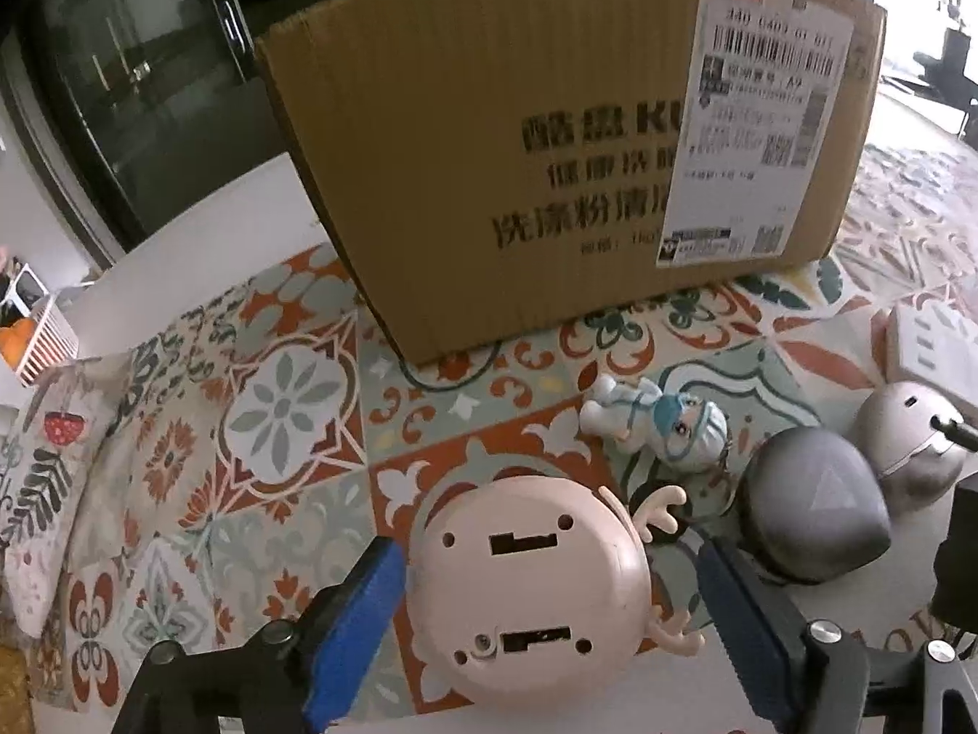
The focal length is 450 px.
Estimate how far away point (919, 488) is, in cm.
12.3
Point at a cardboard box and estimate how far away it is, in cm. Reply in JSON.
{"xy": [481, 126], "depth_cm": 10.9}
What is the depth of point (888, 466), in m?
0.128
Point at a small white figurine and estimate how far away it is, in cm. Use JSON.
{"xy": [683, 427], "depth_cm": 14.3}
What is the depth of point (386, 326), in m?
0.168
